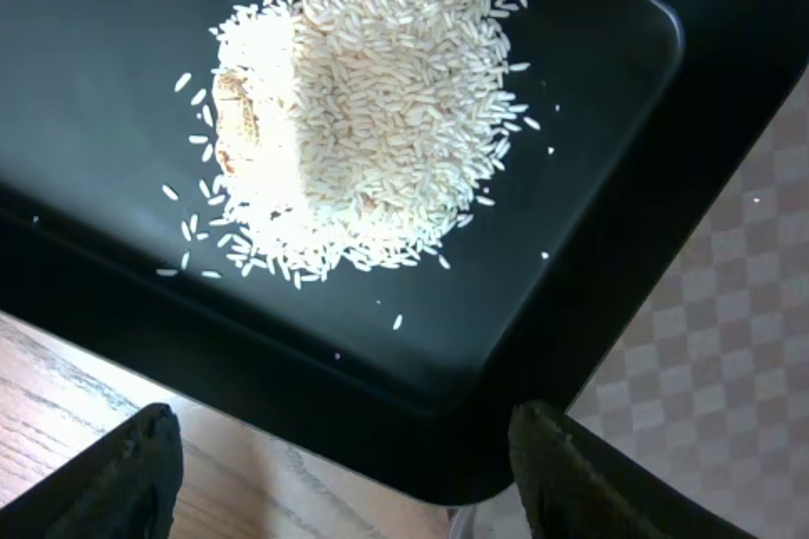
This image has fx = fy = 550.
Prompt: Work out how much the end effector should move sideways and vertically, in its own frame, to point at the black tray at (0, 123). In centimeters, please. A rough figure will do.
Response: 11 centimeters left / 3 centimeters up

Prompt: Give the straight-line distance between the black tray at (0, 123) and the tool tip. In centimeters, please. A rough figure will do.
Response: About 15 centimeters

